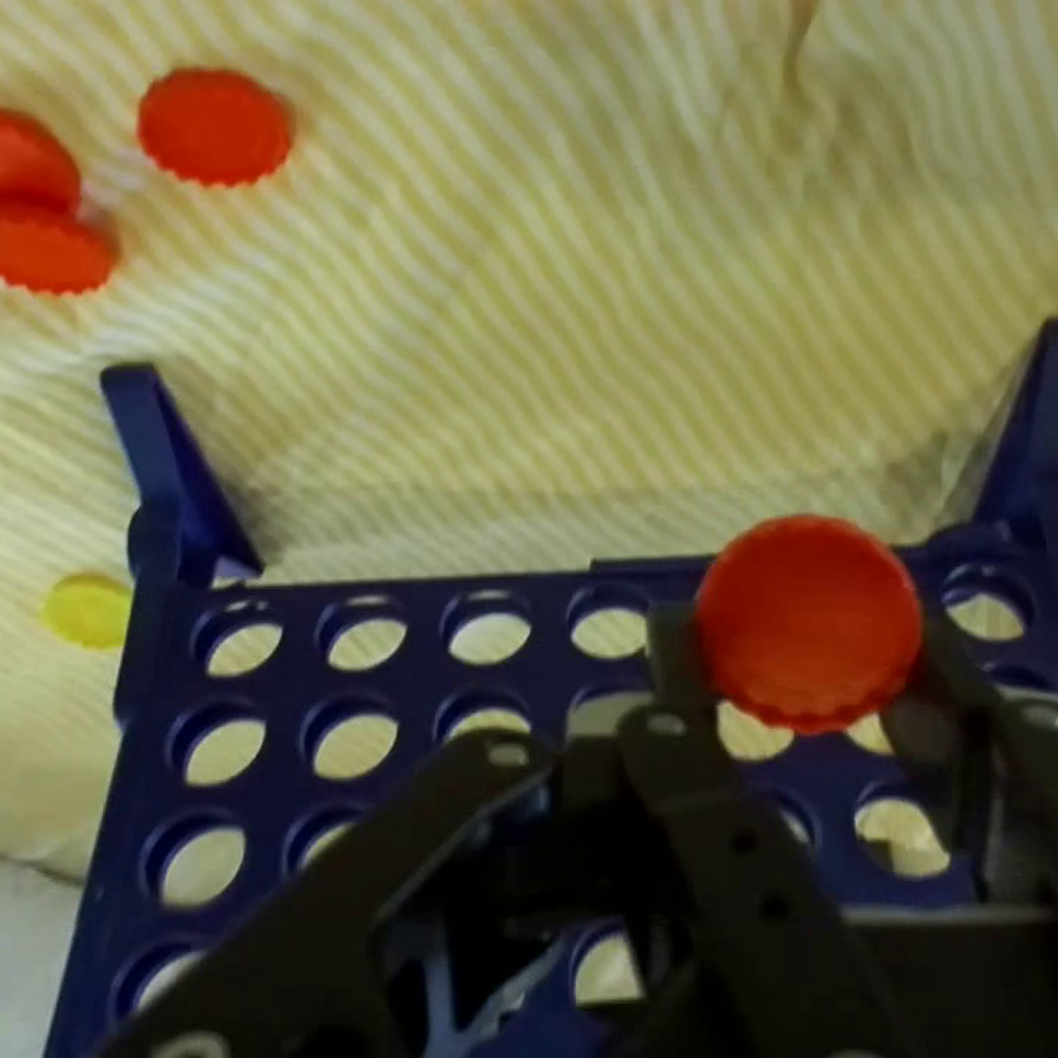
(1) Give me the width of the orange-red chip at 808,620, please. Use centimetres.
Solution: roughly 3.1 cm
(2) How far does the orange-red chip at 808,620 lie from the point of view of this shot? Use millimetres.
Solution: roughly 146 mm
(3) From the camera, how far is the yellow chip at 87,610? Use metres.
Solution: roughly 0.369 m
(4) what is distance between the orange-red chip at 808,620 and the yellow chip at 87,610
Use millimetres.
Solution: roughly 303 mm
